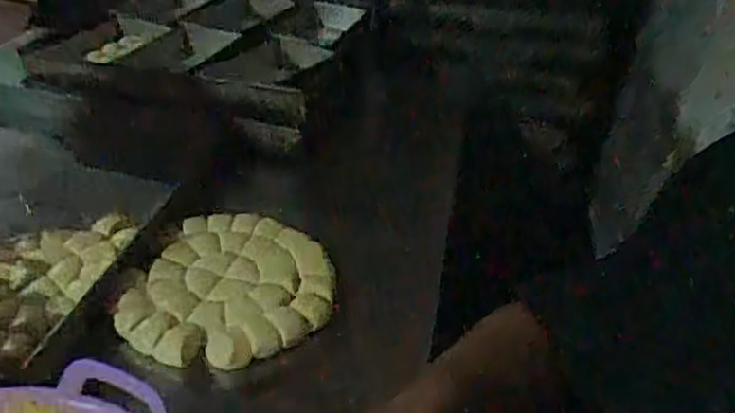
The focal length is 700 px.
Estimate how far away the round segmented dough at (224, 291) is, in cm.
76.9
